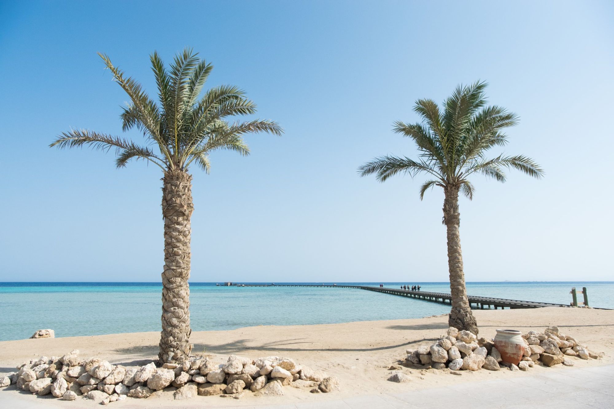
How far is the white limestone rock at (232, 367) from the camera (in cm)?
675.8
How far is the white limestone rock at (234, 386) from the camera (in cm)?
656.2
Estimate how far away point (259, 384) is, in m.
6.64
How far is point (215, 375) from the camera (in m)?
6.70
